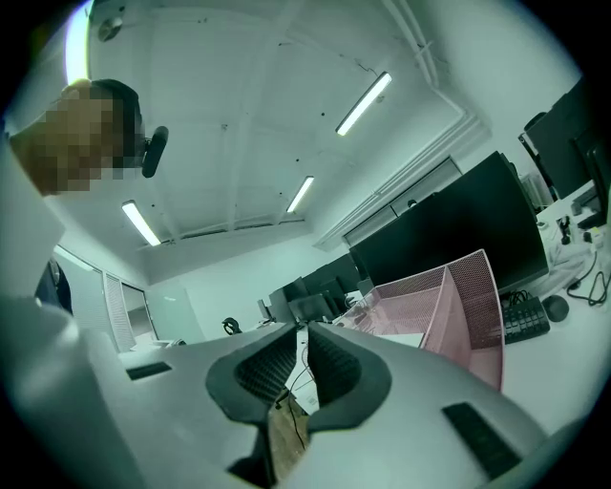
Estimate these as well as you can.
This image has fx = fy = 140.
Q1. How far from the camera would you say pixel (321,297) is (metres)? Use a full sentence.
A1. The camera depth at pixel (321,297) is 1.09 metres.

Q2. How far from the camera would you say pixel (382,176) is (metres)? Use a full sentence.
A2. The camera depth at pixel (382,176) is 2.68 metres.

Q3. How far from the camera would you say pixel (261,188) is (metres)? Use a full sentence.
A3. The camera depth at pixel (261,188) is 3.00 metres.

